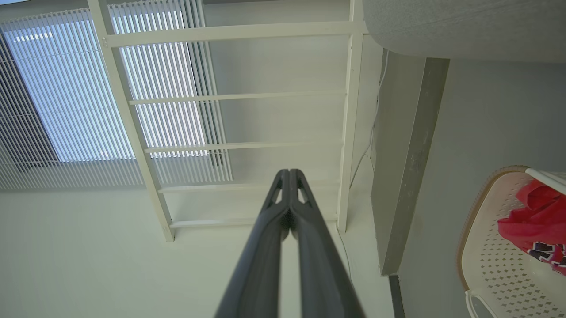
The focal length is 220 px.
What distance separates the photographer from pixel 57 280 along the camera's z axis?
1024 mm

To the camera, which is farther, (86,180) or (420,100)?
(86,180)

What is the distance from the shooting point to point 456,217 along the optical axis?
23.96 inches

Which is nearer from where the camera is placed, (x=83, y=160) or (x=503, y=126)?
(x=503, y=126)

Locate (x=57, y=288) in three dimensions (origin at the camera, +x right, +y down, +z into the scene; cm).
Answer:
(-112.2, 65.2, 100.9)

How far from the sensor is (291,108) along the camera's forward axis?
3.412ft

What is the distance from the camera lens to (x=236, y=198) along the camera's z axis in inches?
43.58

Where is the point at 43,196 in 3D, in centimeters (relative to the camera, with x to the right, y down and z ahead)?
(-140.8, 22.6, 121.0)

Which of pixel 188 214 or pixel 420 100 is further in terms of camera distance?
pixel 188 214

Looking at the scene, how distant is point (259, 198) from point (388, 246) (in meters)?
0.622

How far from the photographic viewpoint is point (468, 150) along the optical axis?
55.3 centimetres

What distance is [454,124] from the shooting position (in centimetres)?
59.5

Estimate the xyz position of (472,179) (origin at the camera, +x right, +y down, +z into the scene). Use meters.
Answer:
(0.496, 0.056, 0.546)

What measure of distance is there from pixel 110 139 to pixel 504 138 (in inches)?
62.58

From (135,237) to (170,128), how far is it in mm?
616

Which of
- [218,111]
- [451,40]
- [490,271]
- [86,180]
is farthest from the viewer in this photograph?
[86,180]

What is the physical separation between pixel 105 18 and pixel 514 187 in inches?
45.36

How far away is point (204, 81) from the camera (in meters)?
0.917

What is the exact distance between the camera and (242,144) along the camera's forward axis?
2.890 feet

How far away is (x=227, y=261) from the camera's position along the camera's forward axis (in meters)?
1.039

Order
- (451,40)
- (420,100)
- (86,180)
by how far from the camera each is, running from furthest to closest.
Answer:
(86,180) > (420,100) > (451,40)

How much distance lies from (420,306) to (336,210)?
0.477m

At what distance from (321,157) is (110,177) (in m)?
1.209
